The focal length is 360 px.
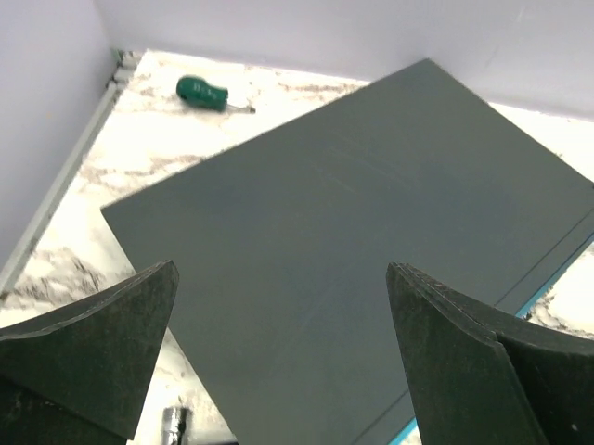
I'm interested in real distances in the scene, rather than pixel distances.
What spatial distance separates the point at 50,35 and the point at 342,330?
0.428 m

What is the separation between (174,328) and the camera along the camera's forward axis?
0.885ft

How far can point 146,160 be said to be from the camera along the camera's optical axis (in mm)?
402

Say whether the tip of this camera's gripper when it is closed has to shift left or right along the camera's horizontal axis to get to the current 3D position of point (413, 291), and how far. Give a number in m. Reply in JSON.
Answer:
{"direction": "right", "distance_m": 0.044}

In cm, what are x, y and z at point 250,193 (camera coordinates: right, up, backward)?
(-4.6, 3.2, -34.1)

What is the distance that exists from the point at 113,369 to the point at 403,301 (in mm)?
96

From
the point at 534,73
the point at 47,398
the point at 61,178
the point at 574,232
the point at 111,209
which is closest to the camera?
the point at 47,398

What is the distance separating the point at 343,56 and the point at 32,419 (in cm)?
51.2

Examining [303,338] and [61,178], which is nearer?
[303,338]

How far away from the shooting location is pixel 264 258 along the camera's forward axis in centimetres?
30.8

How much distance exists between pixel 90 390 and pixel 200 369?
0.584 feet

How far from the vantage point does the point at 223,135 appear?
1.417 feet

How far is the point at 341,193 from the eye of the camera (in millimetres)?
352

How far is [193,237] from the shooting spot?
0.310 m

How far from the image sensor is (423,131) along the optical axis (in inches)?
16.13

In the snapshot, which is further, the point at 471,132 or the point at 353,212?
the point at 471,132

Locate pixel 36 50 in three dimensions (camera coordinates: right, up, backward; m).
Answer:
(-0.269, 0.181, -0.368)

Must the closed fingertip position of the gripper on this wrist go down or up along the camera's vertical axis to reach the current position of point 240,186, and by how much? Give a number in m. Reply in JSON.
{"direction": "up", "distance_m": 0.057}

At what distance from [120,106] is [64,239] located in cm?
18.7

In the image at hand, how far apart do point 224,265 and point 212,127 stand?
209 mm

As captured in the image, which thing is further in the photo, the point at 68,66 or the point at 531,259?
the point at 68,66

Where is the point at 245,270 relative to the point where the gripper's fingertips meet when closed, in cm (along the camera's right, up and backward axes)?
(-3.8, -1.7, -15.1)

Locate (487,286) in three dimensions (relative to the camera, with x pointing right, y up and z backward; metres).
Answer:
(0.165, -0.052, -0.316)

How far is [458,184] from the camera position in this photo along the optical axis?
0.374m

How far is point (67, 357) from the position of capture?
0.081 meters

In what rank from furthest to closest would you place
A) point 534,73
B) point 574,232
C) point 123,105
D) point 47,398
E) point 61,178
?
point 534,73 > point 123,105 > point 61,178 > point 574,232 > point 47,398

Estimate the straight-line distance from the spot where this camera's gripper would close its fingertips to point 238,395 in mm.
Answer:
146
